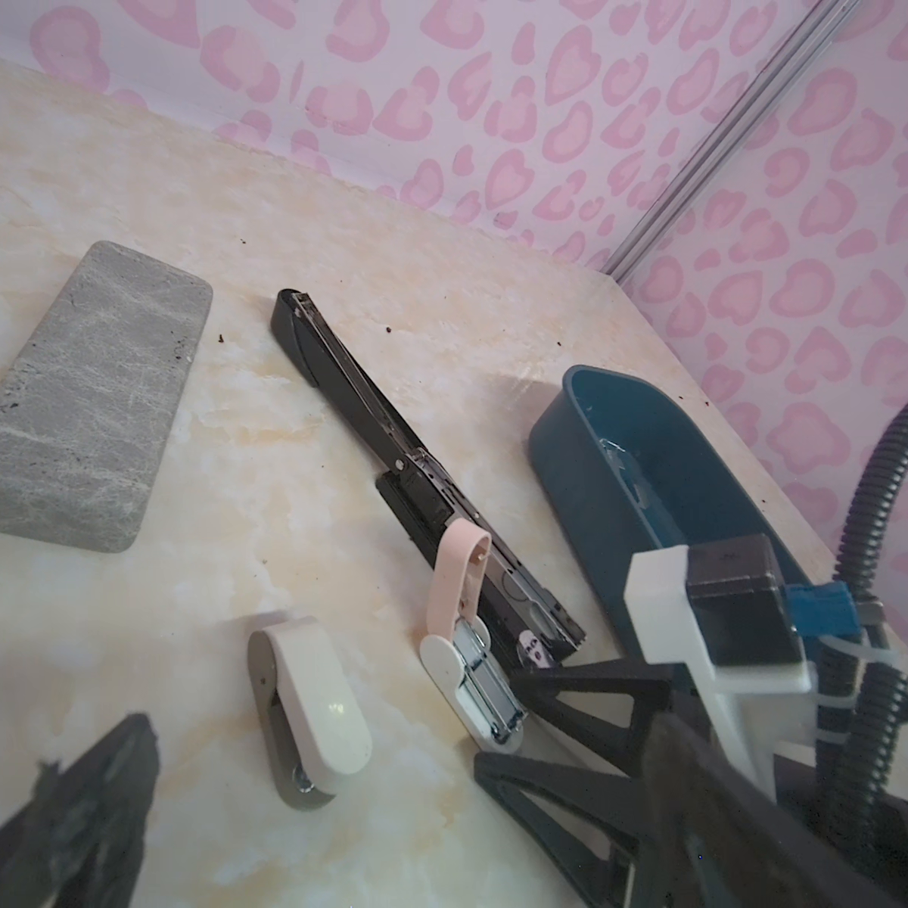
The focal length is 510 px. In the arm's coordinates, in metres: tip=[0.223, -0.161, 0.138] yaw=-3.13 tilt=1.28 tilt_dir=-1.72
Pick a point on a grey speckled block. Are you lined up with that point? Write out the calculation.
Grey speckled block: pixel (58, 458)
Going straight down, the gripper lands at: (216, 859)
Offset right in the image ≈ -0.096 m
Offset up in the image ≈ 0.109 m
Image right, in the arm's axes = (cos(yaw), sin(yaw)) = (cos(-3.13), sin(-3.13)) = (-1.000, -0.012)
Image up, in the arm's axes = (-sin(yaw), cos(yaw)) = (0.012, -1.000)
Move = offset right × image right + offset up × image up = -0.096 × (-1.000, -0.012) + 0.109 × (0.012, -1.000) = (0.097, -0.108) m
Target = tip + move = (0.223, -0.161) + (0.097, -0.108) = (0.320, -0.269) m
Length of the move = √(0.097² + (-0.108)²) = 0.145 m
Lined up (within 0.02 m)? 0.145 ≥ 0.02, so no
